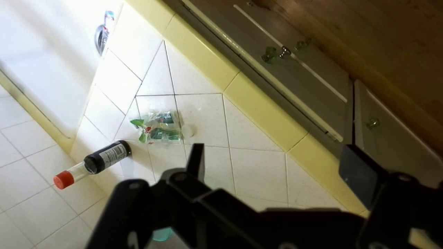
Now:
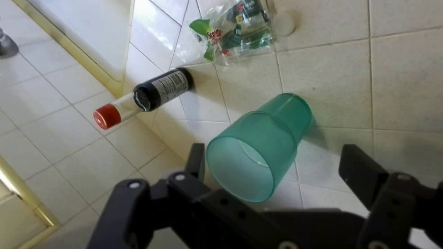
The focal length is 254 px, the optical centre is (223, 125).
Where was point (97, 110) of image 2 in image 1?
[57, 176]
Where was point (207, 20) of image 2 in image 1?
[142, 120]
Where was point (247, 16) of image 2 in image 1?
[167, 123]
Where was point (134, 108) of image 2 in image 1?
[85, 172]
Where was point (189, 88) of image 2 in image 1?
[127, 155]
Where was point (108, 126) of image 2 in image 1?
[64, 186]
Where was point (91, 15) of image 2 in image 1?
[53, 88]
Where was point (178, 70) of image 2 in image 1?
[120, 142]
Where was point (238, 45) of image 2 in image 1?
[161, 137]
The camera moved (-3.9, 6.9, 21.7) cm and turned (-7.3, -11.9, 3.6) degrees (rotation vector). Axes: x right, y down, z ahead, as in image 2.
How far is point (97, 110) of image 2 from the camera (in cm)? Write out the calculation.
Same point in image 1: (57, 176)
Lens distortion: small
With the camera's turn undone = (57, 176) rotated by (7.3, 11.9, -3.6) degrees = (128, 147)
Disparity in y = 147 - 110 = 37 px
Pixels from centre = 147 - 125 = 22 px
Depth = (focal length * move down - pixels from centre * move ahead) / disparity = (254 * 6.9 - 22 * 21.7) / 37 = (1752.6 - 477.4) / 37 = 1275.2 / 37 = 34.5 cm
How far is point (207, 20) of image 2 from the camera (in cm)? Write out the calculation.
Same point in image 1: (142, 120)
Lens distortion: small
With the camera's turn undone = (142, 120) rotated by (7.3, 11.9, -3.6) degrees = (196, 92)
Disparity in y = 92 - 20 = 72 px
Pixels from centre = 92 - 125 = -33 px
Depth = (focal length * move down - pixels from centre * move ahead) / disparity = (254 * 6.9 - (-33) * 21.7) / 72 = (1752.6 - (-716.1)) / 72 = 2468.7 / 72 = 34.3 cm
